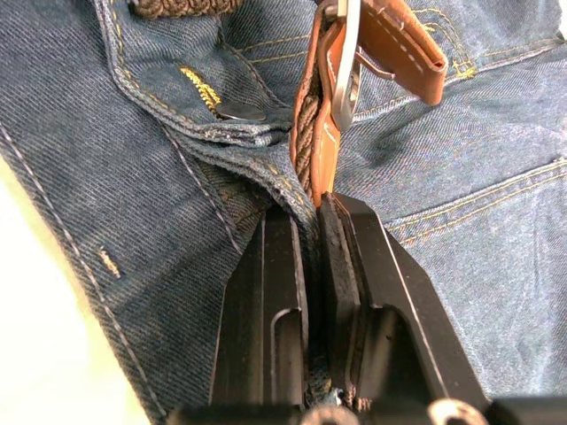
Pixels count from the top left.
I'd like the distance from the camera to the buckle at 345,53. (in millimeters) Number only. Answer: 96
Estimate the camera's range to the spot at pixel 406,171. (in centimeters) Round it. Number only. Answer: 14
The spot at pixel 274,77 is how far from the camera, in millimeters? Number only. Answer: 133
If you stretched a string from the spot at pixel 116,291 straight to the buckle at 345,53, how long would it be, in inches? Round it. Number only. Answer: 4
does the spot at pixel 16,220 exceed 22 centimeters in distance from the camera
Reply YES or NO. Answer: NO
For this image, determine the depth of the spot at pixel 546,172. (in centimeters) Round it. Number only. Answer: 21
